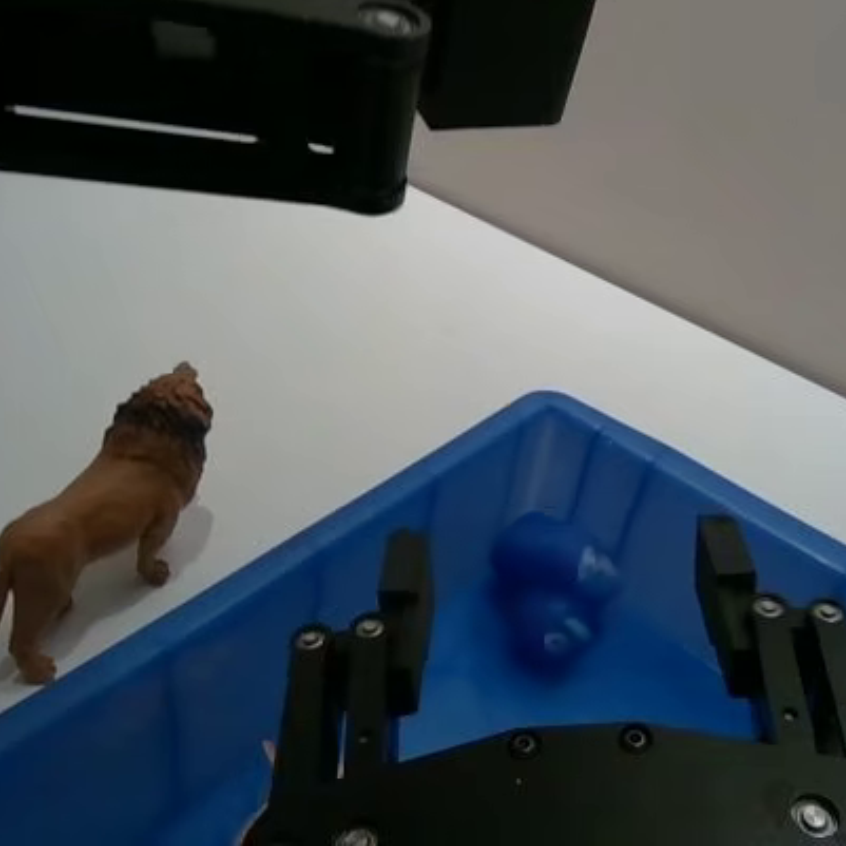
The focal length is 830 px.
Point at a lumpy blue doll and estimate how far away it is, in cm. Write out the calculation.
Location: (549, 587)
Endpoints: (542, 514), (577, 658)
Size in pixels = √((577 − 542)² + (658 − 514)²) = 148 px
True size ≈ 5.0 cm
Depth = focal length × true size ÷ size in pixels = 830 × 5.0 ÷ 148 = 28.0 cm
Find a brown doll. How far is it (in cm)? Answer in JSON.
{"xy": [91, 513], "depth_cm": 25.6}
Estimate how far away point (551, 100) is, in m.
0.11
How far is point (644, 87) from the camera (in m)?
0.52
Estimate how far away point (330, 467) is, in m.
0.37
